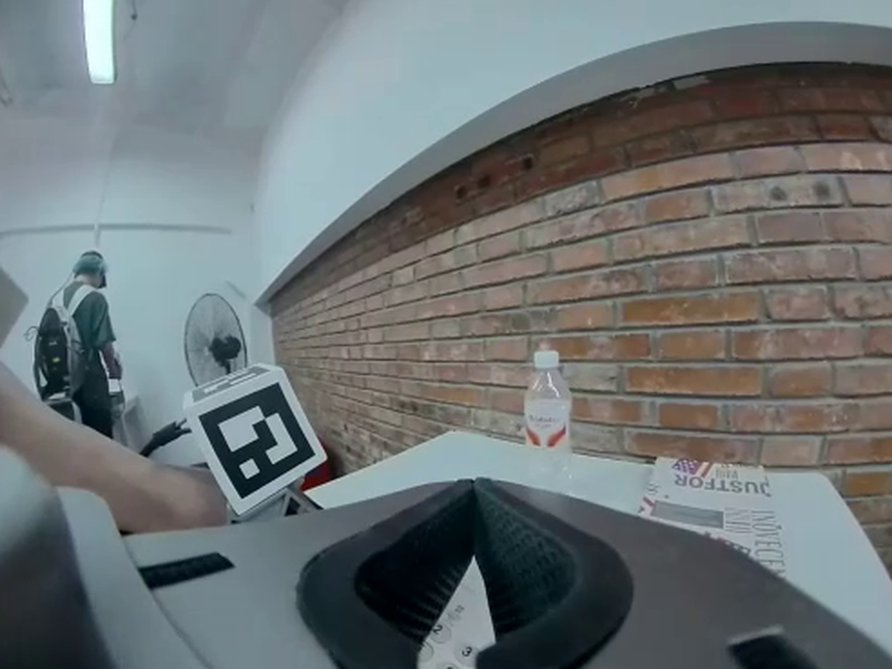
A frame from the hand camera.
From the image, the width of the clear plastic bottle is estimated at fifty-eight millimetres.
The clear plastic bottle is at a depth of three hundred forty-two millimetres.
